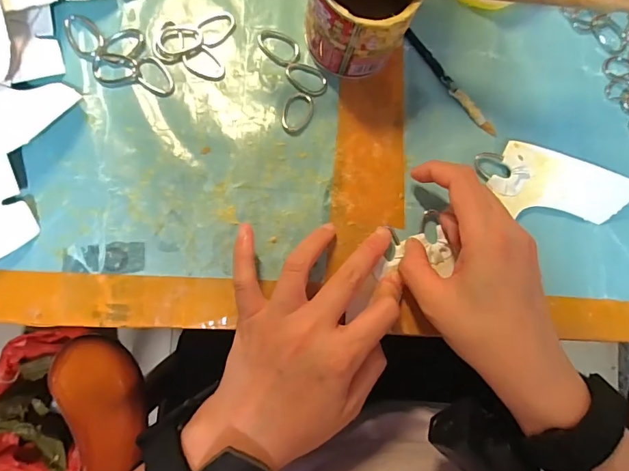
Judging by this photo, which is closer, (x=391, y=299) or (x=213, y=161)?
(x=391, y=299)

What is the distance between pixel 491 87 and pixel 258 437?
0.938 feet

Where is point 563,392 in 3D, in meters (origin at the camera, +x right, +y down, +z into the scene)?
(0.131, 0.083, 0.225)

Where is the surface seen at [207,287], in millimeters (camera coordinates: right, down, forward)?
(-69, 34, 290)

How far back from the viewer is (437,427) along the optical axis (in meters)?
0.26

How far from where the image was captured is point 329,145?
0.30m

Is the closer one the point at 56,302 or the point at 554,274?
the point at 56,302

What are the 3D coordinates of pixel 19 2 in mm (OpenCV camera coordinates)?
(-166, -132, 256)

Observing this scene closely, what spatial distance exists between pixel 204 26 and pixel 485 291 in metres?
0.25

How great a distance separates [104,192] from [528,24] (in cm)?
32.8

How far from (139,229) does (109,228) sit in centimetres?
1.8

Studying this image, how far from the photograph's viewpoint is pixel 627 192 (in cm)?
30.8

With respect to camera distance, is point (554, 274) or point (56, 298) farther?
point (554, 274)

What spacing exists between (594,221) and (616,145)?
0.218ft

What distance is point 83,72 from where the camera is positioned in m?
0.29

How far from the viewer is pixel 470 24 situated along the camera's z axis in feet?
1.04

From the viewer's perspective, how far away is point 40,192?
284 mm

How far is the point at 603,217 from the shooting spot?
316 millimetres

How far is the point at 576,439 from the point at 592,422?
13mm

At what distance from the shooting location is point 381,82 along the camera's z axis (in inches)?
12.23

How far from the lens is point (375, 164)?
304 mm
